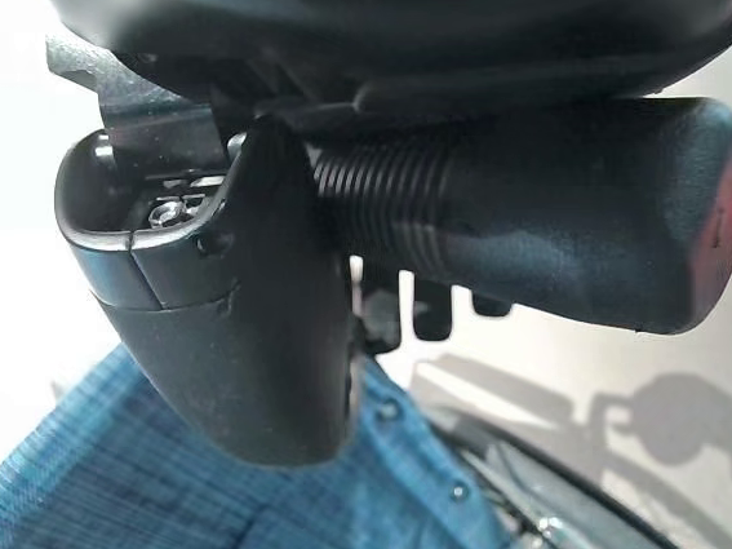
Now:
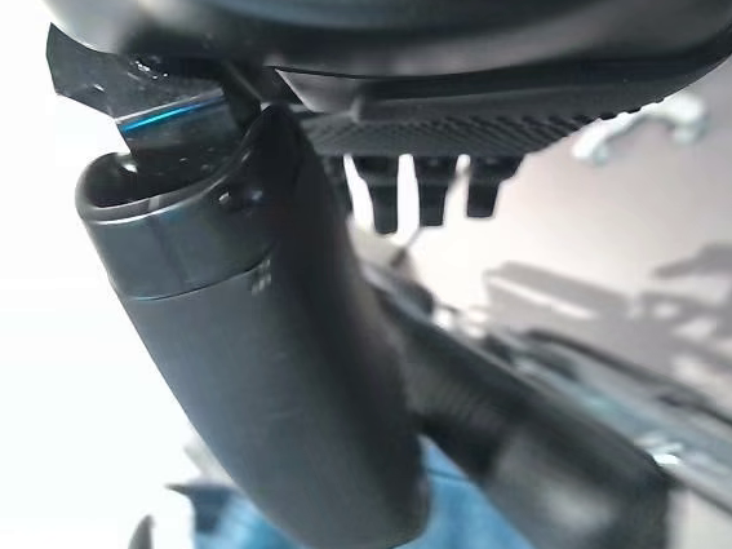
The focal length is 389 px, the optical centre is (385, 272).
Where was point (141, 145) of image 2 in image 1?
on the gripper
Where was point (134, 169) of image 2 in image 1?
on the gripper
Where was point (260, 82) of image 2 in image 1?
on the gripper
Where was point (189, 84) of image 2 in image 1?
on the gripper
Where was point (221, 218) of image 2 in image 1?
on the gripper
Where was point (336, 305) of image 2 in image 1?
on the gripper
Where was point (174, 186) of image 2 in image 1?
on the gripper
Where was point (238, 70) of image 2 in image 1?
on the gripper
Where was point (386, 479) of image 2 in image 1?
on the gripper
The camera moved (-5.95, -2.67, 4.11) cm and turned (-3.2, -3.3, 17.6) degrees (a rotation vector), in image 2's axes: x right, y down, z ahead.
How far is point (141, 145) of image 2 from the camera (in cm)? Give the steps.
In image 1: it moves with the camera, so can't triangulate
Estimated depth ≈ 6.5 cm
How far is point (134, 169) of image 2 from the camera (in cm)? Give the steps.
In image 1: it moves with the camera, so can't triangulate
Estimated depth ≈ 6.9 cm
